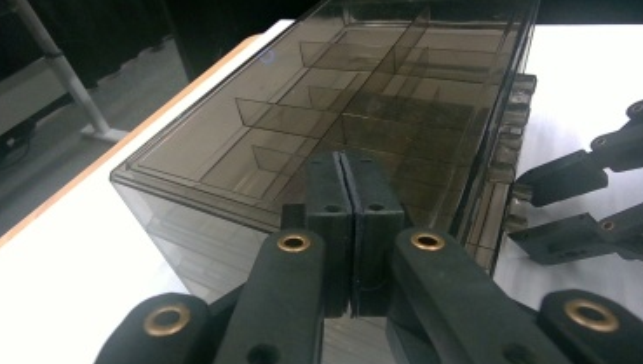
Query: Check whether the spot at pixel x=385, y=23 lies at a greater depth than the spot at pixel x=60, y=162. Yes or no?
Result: No.
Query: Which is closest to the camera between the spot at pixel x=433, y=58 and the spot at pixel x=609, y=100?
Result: spot at pixel x=433, y=58
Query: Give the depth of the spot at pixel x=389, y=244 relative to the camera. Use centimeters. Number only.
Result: 8.3
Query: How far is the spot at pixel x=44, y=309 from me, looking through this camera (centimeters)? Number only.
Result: 23.0
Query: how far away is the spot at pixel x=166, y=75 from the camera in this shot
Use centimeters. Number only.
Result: 222.4
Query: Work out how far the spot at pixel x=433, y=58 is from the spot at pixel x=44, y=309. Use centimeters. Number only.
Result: 29.8
